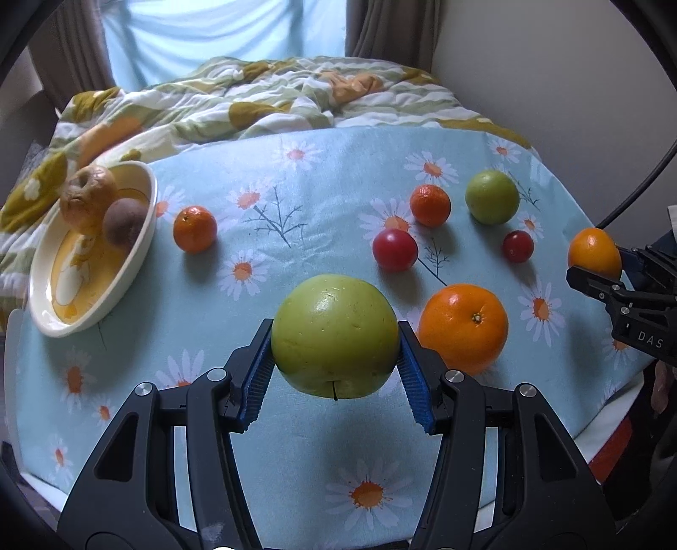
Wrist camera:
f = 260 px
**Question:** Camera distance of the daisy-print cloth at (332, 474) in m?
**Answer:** Roughly 0.117 m

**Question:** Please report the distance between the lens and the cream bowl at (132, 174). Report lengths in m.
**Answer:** Roughly 0.208 m

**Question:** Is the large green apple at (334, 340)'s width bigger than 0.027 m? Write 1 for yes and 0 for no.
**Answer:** 1

